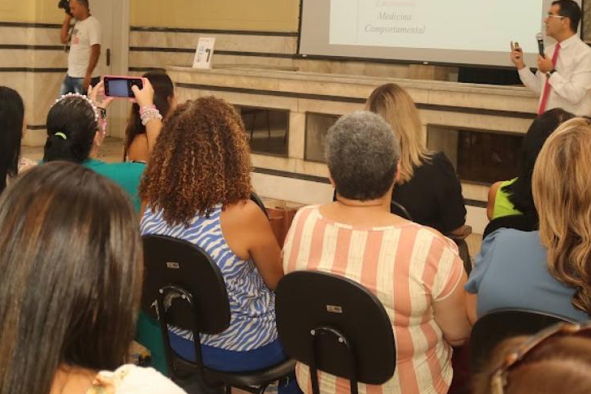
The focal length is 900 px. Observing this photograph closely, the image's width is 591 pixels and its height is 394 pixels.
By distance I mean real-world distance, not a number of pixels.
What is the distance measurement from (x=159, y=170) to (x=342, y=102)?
14.7 feet

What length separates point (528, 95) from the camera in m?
6.22

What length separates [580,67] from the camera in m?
5.69

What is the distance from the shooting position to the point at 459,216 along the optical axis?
3.60 meters

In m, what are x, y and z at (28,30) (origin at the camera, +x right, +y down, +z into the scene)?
(-2.98, -1.85, 9.87)

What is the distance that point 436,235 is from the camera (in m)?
2.29

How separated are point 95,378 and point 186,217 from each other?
145cm

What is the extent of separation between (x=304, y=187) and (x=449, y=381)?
5036 mm

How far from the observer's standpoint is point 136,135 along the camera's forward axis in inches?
153

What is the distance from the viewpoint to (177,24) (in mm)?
10866

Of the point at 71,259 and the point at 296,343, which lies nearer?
the point at 71,259

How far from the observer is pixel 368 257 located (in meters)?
2.30

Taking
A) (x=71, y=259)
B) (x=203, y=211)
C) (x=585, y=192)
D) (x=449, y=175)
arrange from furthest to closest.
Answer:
(x=449, y=175) > (x=203, y=211) > (x=585, y=192) > (x=71, y=259)

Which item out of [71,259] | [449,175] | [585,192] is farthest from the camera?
[449,175]

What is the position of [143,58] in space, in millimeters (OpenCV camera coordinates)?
(-1902, -1723, 11131)

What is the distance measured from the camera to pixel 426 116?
6.68 meters

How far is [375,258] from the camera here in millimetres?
2290

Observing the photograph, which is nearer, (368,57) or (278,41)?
(368,57)

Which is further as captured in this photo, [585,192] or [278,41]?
[278,41]

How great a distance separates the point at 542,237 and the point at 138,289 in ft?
4.24

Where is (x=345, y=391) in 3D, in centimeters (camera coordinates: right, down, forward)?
(13, 52, 243)

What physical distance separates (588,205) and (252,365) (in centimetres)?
108

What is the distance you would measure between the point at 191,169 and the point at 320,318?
640mm
